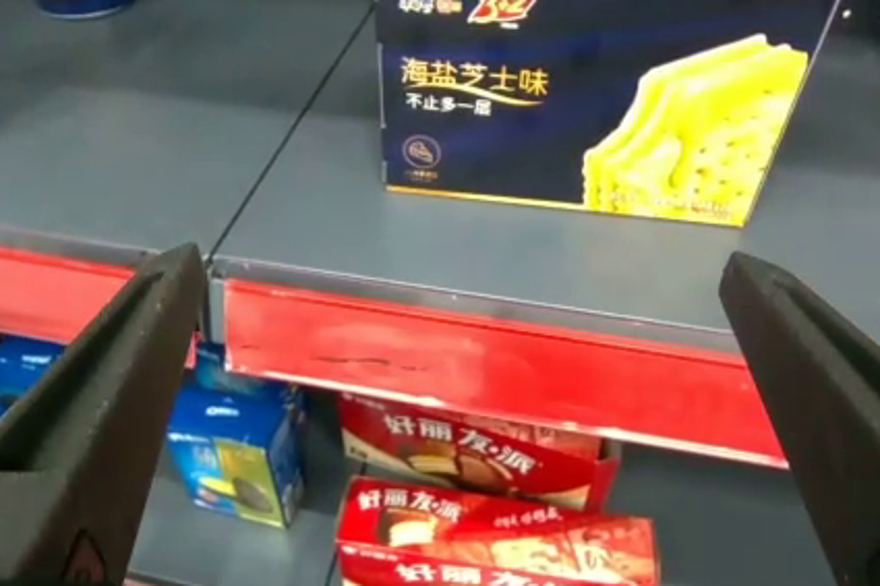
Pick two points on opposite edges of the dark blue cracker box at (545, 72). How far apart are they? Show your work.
Actual size ≈ 17.2 cm
Endpoints: (379, 72), (810, 72)
Apparent size = 810 − 379 = 431 px
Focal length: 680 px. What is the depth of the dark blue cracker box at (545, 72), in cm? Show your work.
Depth = focal length × actual size / apparent size = 680 × 17.2 / 431 = 27.1 cm
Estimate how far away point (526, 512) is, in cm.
53.7
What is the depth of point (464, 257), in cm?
28.8
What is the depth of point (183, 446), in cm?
57.6
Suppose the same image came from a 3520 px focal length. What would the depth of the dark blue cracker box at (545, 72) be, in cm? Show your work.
Depth = focal length × actual size / apparent size = 3520 × 17.2 / 431 = 140.5 cm
